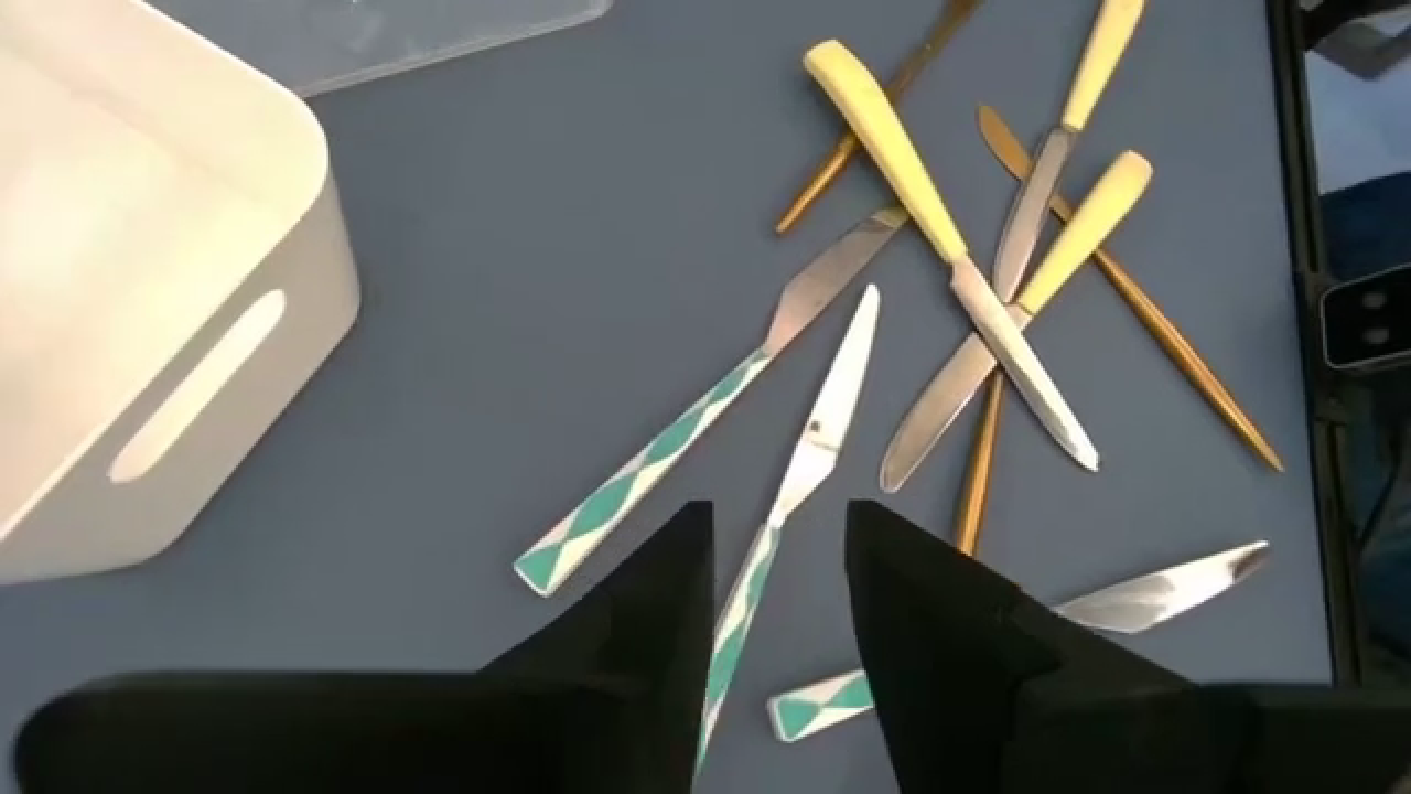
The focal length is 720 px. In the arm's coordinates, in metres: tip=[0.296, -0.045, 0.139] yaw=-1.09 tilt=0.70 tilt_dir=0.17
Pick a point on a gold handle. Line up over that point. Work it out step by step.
Gold handle: pixel (834, 67)
Where the gripper would land: (635, 585)
Offset right in the picture ≈ 0.074 m
Offset up in the picture ≈ 0.214 m
Picture right, in the arm's axes = (cos(yaw), sin(yaw)) = (cos(-1.09), sin(-1.09)) = (0.462, -0.887)
Picture up, in the arm's axes = (-sin(yaw), cos(yaw)) = (0.887, 0.462)
Move = offset right · picture right + offset up · picture up = 0.074 · (0.462, -0.887) + 0.214 · (0.887, 0.462) = (0.224, 0.033) m
Goal = tip + move = (0.296, -0.045) + (0.224, 0.033) = (0.520, -0.012) m
Distance to move = √(0.224² + 0.033²) = 0.226 m
Lined up to begin with (within 0.02 m)? 0.226 ≥ 0.02, so no
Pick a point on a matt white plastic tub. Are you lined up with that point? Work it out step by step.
Matt white plastic tub: pixel (179, 276)
Where the gripper would land: (635, 585)
Offset right in the picture ≈ -0.154 m
Offset up in the picture ≈ 0.095 m
Picture right, in the arm's axes = (cos(yaw), sin(yaw)) = (cos(-1.09), sin(-1.09)) = (0.462, -0.887)
Picture up, in the arm's axes = (-sin(yaw), cos(yaw)) = (0.887, 0.462)
Move = offset right · picture right + offset up · picture up = -0.154 · (0.462, -0.887) + 0.095 · (0.887, 0.462) = (0.013, 0.180) m
Goal = tip + move = (0.296, -0.045) + (0.013, 0.180) = (0.309, 0.135) m
Distance to move = √(0.013² + 0.180²) = 0.180 m
Lined up (within 0.02 m)? 0.180 ≥ 0.02, so no
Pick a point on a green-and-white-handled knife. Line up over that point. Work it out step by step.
Green-and-white-handled knife: pixel (1129, 607)
Where the gripper would land: (635, 585)
Offset right in the picture ≈ 0.200 m
Offset up in the picture ≈ -0.005 m
Picture right, in the arm's axes = (cos(yaw), sin(yaw)) = (cos(-1.09), sin(-1.09)) = (0.462, -0.887)
Picture up, in the arm's axes = (-sin(yaw), cos(yaw)) = (0.887, 0.462)
Move = offset right · picture right + offset up · picture up = 0.200 · (0.462, -0.887) + (-0.005) · (0.887, 0.462) = (0.088, -0.180) m
Goal = tip + move = (0.296, -0.045) + (0.088, -0.180) = (0.384, -0.225) m
Distance to move = √(0.088² + (-0.180)²) = 0.200 m
Lined up to begin with (within 0.02 m)? 0.200 ≥ 0.02, so no
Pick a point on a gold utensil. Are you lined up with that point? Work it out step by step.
Gold utensil: pixel (922, 54)
Where the gripper would land: (635, 585)
Offset right in the picture ≈ 0.127 m
Offset up in the picture ≈ 0.247 m
Picture right, in the arm's axes = (cos(yaw), sin(yaw)) = (cos(-1.09), sin(-1.09)) = (0.462, -0.887)
Picture up, in the arm's axes = (-sin(yaw), cos(yaw)) = (0.887, 0.462)
Move = offset right · picture right + offset up · picture up = 0.127 · (0.462, -0.887) + 0.247 · (0.887, 0.462) = (0.278, 0.001) m
Goal = tip + move = (0.296, -0.045) + (0.278, 0.001) = (0.574, -0.044) m
Distance to move = √(0.278² + 0.001²) = 0.278 m
Lined up (within 0.02 m)? 0.278 ≥ 0.02, so no
